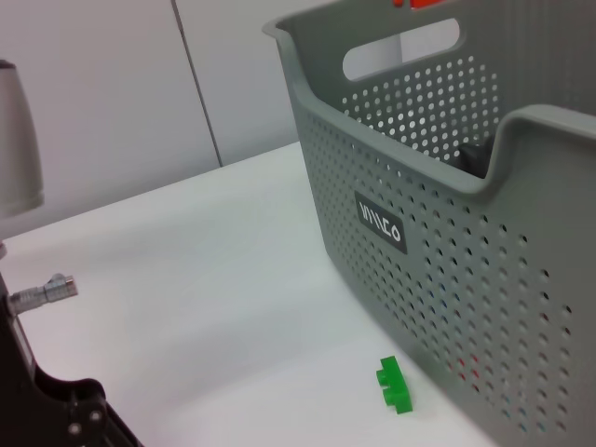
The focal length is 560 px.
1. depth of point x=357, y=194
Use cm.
32.9cm
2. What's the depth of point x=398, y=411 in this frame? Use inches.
12.8in
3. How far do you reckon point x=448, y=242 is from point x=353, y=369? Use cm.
14.5cm
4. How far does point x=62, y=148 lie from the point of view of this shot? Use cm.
65.0cm
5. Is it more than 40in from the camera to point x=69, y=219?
No
